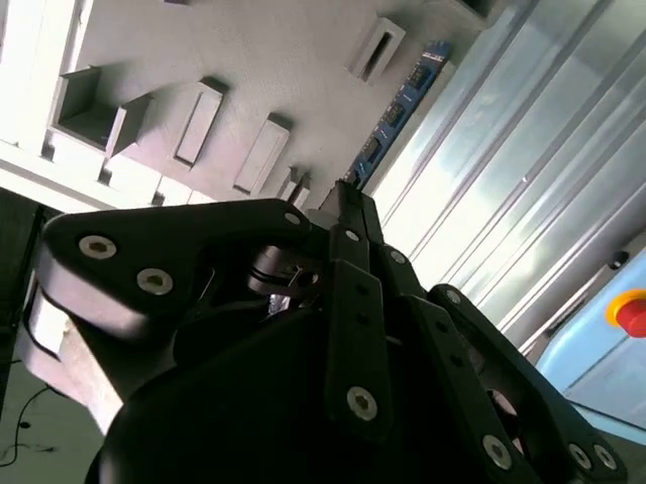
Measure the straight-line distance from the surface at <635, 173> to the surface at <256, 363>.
34.4 cm
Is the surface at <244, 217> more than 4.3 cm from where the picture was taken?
Yes
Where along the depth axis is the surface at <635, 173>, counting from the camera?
29.9 cm
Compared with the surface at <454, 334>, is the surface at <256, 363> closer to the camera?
Yes
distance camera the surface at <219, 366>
6.9 cm
